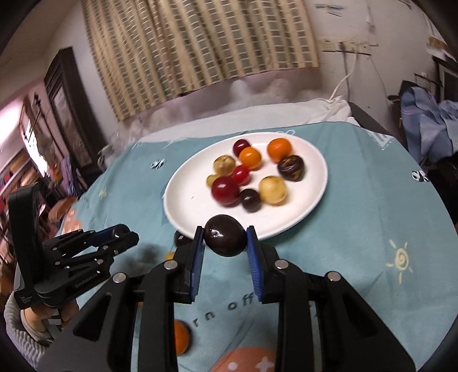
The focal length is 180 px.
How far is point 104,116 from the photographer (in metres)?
1.243

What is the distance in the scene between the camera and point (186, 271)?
72 mm

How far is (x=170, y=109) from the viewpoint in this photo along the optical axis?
44.23 inches

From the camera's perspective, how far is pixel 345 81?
2.314 ft

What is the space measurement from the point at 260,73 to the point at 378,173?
0.848 m

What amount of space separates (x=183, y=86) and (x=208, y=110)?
10.24 inches

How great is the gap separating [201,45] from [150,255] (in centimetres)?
97.2

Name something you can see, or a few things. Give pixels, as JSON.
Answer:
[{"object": "orange", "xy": [180, 336]}]

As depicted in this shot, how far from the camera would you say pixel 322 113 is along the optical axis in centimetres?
37.9

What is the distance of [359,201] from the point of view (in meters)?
0.171

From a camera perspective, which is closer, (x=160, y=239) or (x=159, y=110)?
(x=160, y=239)

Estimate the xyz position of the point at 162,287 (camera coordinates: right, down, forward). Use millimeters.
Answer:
(-26, 40, 59)

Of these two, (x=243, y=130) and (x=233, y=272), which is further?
(x=243, y=130)

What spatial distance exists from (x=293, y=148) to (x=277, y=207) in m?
0.127

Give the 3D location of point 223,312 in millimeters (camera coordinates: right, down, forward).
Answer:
(-4, 127, 145)

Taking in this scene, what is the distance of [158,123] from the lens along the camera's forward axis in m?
1.214

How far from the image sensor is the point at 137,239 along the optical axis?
0.186m

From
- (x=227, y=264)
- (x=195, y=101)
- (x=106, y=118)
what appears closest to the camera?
(x=227, y=264)
